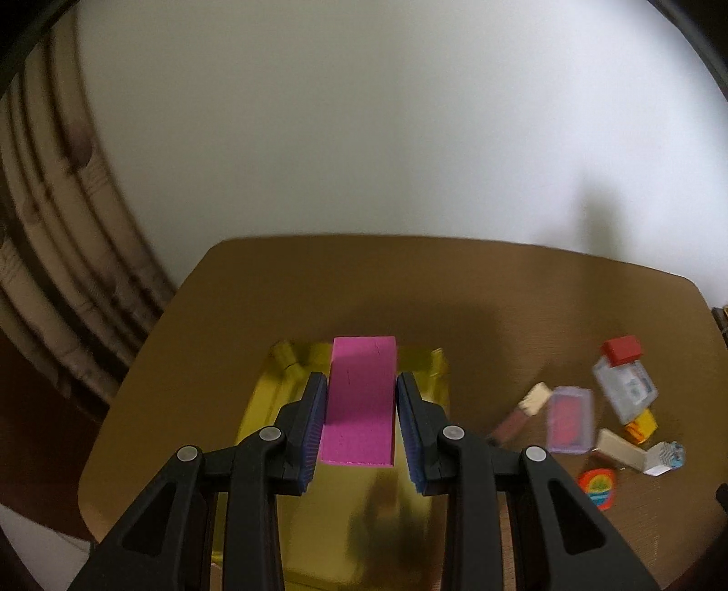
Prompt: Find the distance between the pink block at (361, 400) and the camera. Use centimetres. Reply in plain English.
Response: The image puts the pink block at (361, 400) at a depth of 11.2 cm.

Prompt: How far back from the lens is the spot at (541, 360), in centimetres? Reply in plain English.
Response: From the viewpoint of this photo, the spot at (541, 360) is 31.3 cm away.

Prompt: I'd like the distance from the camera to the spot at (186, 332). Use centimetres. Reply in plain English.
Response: Looking through the camera, the spot at (186, 332) is about 39.5 cm away.

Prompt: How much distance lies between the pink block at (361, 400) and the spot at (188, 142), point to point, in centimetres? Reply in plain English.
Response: Going straight from the pink block at (361, 400) to the spot at (188, 142) covers 51.6 cm.

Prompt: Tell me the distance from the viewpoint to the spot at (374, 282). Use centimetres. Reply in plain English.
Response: The spot at (374, 282) appears at a camera distance of 43.2 cm.

